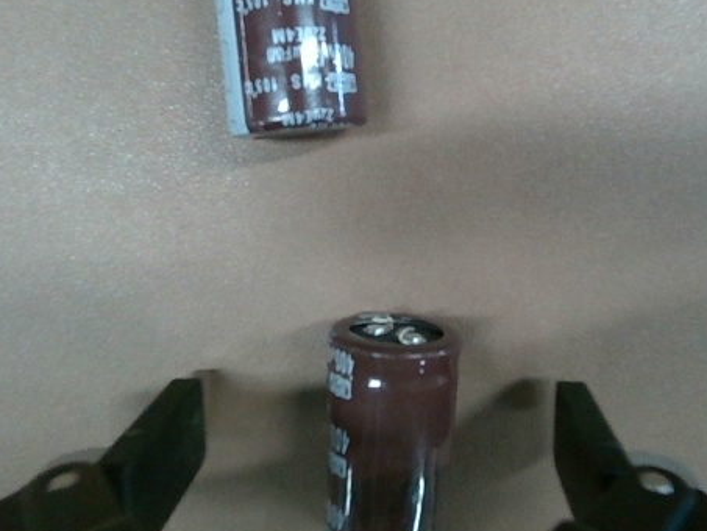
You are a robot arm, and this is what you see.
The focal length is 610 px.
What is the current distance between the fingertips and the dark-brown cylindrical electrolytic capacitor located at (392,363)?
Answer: 4.9 centimeters
